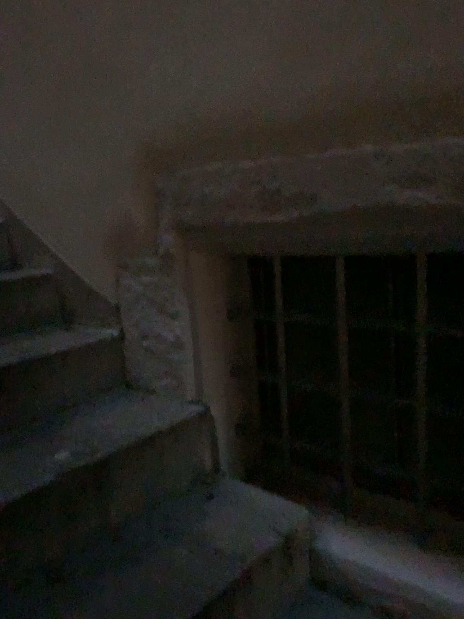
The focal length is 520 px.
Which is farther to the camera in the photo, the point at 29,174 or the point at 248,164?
the point at 29,174

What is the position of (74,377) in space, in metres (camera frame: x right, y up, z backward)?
(-0.43, -0.21, -1.44)

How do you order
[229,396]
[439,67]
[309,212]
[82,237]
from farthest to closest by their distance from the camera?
[82,237]
[229,396]
[309,212]
[439,67]

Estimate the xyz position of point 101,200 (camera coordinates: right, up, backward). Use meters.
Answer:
(-0.37, 0.29, -1.49)

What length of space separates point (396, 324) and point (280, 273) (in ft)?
0.97

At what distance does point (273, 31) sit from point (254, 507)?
1.01m

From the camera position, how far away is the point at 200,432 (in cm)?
138

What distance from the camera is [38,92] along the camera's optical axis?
64.8 inches

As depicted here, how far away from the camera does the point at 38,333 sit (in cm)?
148

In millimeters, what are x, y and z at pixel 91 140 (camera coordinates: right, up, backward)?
(-396, 462, -1478)

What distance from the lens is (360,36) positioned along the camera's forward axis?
0.90 m

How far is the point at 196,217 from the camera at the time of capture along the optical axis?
1253mm

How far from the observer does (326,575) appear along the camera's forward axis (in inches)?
45.9

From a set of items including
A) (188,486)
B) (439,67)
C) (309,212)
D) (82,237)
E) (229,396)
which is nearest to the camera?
(439,67)

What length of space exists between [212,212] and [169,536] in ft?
2.37

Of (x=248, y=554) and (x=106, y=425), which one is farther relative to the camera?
(x=106, y=425)

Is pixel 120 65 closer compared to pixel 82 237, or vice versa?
pixel 120 65

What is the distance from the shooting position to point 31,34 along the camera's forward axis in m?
1.63

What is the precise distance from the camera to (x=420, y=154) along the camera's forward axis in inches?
34.2

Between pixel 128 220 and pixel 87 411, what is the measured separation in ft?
1.72

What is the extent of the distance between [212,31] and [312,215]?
461mm

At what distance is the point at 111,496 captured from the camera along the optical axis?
114 centimetres

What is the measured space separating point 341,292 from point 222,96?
19.5 inches
